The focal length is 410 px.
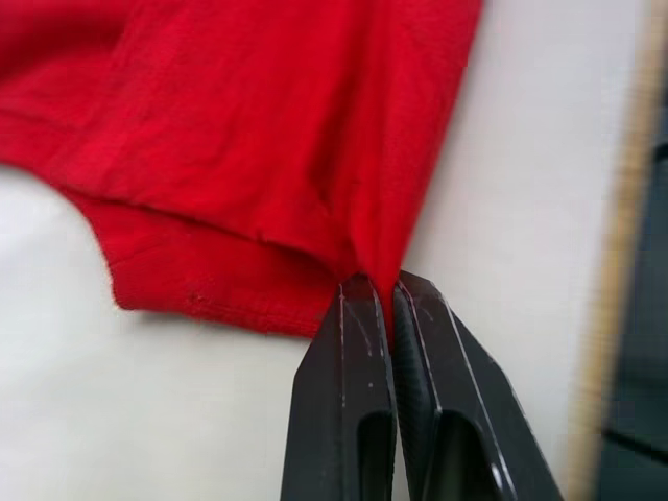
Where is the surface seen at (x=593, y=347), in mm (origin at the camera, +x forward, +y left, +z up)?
(88, -56, -21)

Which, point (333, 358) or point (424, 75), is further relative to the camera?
point (424, 75)

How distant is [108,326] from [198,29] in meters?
0.098

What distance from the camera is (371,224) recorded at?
9.0 cm

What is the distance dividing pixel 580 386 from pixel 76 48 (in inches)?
7.33

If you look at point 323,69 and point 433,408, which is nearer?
point 433,408

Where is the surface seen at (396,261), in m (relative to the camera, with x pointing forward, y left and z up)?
(0.084, -0.012, -0.002)

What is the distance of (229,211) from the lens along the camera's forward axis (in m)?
0.110

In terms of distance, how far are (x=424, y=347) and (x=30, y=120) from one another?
0.156m

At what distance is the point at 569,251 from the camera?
0.096 metres

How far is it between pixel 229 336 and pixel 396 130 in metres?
0.064

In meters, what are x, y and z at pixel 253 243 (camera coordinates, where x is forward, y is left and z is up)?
(0.105, 0.021, 0.002)

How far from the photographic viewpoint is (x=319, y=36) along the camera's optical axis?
0.122 meters

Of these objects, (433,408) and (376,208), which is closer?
(433,408)

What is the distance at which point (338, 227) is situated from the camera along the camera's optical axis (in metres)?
0.097

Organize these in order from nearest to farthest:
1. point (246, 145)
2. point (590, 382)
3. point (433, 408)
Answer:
point (433, 408) < point (590, 382) < point (246, 145)

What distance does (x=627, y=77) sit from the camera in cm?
10.8

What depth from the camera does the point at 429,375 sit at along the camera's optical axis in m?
0.062

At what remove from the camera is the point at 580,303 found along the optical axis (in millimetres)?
92

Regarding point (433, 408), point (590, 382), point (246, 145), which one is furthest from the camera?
point (246, 145)

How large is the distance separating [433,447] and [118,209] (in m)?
0.107

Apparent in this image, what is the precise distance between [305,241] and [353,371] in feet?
0.134

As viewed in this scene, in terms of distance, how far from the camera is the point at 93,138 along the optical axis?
132 mm
